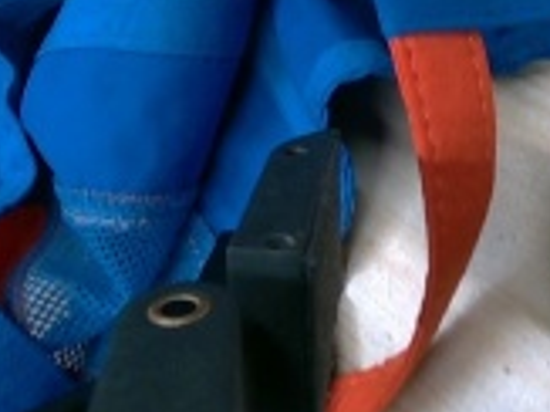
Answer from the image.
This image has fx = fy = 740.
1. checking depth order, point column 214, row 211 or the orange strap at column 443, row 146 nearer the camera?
Weighing point column 214, row 211 against the orange strap at column 443, row 146 for camera distance, the nearer is the orange strap at column 443, row 146.
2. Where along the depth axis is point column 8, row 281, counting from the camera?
The camera is separated from point column 8, row 281 by 6.5 inches.
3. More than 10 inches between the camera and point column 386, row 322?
no
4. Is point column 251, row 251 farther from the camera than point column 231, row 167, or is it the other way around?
Of point column 251, row 251 and point column 231, row 167, the more remote from the camera is point column 231, row 167.
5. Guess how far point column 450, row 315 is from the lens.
Point column 450, row 315 appears at a camera distance of 5.0 inches.
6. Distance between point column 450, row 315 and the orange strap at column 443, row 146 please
The straight-line distance between point column 450, row 315 and the orange strap at column 443, row 146 is 1.8 inches.
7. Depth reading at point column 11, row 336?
Along the camera's viewing axis, point column 11, row 336 is 6.1 inches out.
